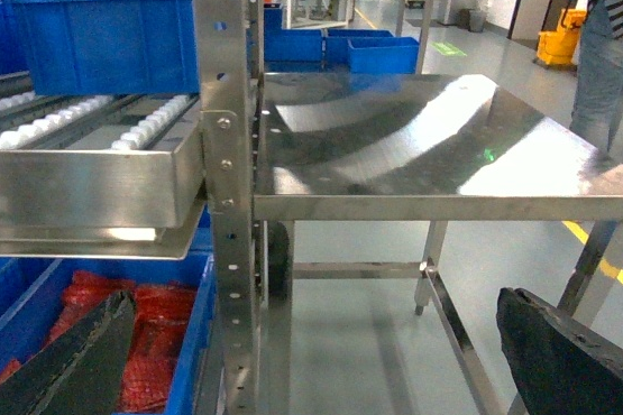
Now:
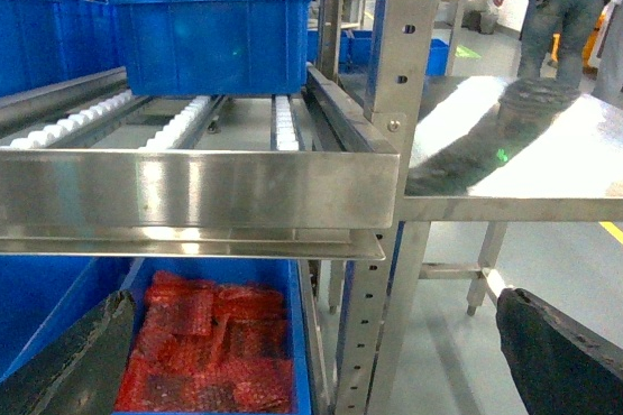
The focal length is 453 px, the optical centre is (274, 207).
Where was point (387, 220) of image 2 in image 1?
[170, 219]
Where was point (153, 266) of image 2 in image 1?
[71, 266]
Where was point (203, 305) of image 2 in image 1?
hidden
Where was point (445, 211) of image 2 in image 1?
[305, 210]
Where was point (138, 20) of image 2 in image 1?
[33, 20]
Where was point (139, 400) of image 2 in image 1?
hidden
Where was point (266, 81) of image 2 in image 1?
[165, 80]
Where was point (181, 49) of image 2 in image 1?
[78, 49]
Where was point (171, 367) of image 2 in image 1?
hidden
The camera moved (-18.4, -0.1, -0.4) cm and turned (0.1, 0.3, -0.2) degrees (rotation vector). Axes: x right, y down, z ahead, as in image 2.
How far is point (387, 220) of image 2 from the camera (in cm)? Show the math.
In image 1: (170, 219)
Lens distortion: small
Without the rotation = (170, 219) rotated by (-0.1, -0.3, 0.2) degrees = (167, 219)
Disparity in x = 167 - 387 = -220 px
Pixels from centre = 167 - 274 = -107 px
Depth = (focal length · move right - pixels from centre · move ahead) / disparity = (453 · (-18.4) - (-107) · (-0.4)) / (-220) = (-8335.2 - 42.8) / (-220) = -8378 / (-220) = 38.1 cm
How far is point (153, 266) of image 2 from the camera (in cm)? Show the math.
In image 1: (71, 266)
Lens distortion: small
Without the rotation = (71, 266) rotated by (-0.1, -0.3, 0.2) degrees = (68, 266)
Disparity in x = 68 - 153 = -85 px
Pixels from centre = 68 - 274 = -206 px
Depth = (focal length · move right - pixels from centre · move ahead) / disparity = (453 · (-18.4) - (-206) · (-0.4)) / (-85) = (-8335.2 - 82.4) / (-85) = -8417.6 / (-85) = 99.0 cm
